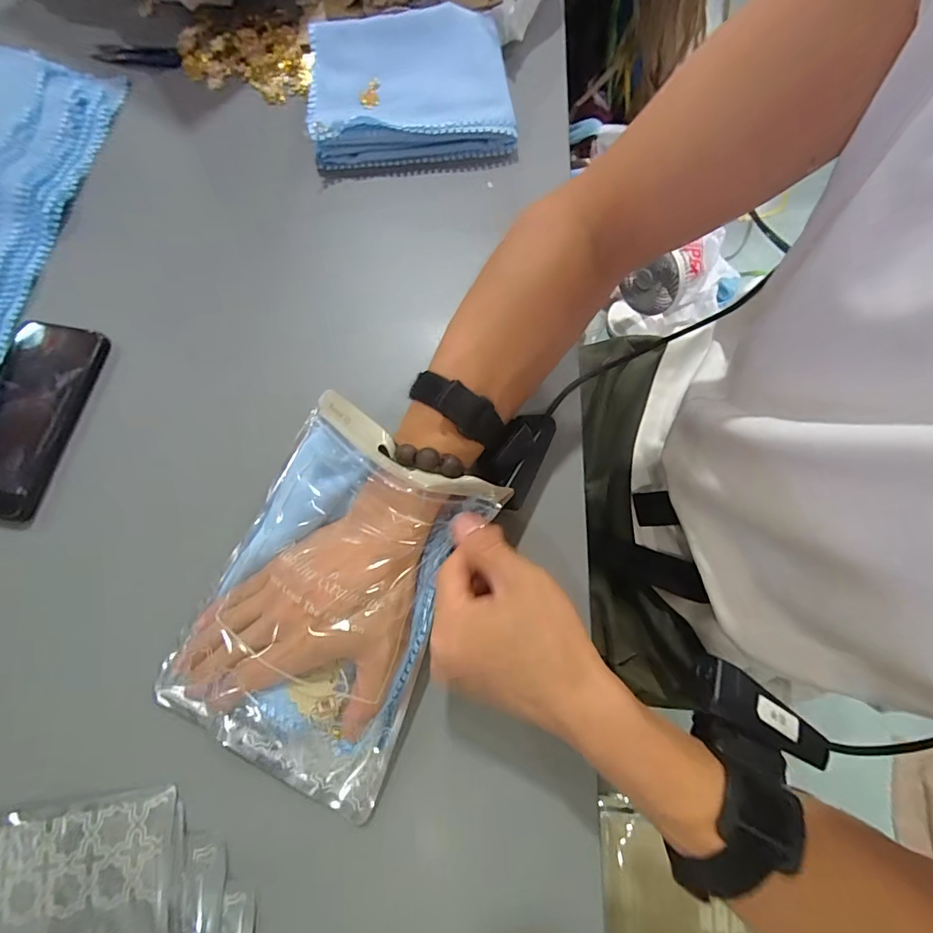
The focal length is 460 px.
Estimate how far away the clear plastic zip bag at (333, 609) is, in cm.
30.3
